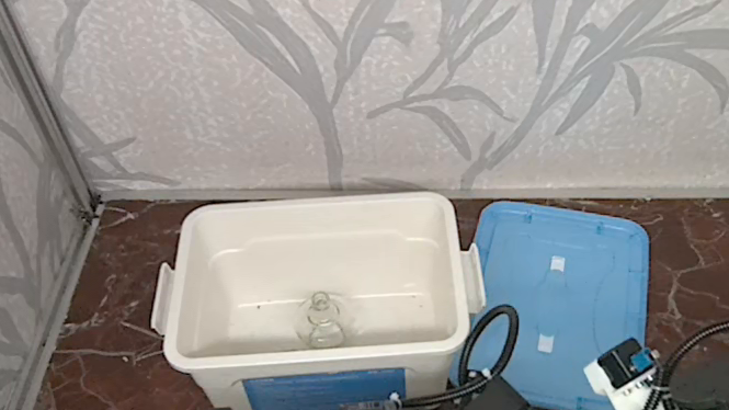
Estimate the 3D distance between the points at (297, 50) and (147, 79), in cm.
21.8
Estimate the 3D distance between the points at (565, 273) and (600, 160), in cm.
21.7
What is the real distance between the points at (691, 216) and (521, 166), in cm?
26.7
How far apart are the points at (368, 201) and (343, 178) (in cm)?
28.9
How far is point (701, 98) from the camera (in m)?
1.159
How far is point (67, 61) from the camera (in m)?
1.090
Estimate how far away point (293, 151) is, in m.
1.221
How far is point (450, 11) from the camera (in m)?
1.045
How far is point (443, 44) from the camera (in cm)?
108.3
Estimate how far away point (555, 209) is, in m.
1.225
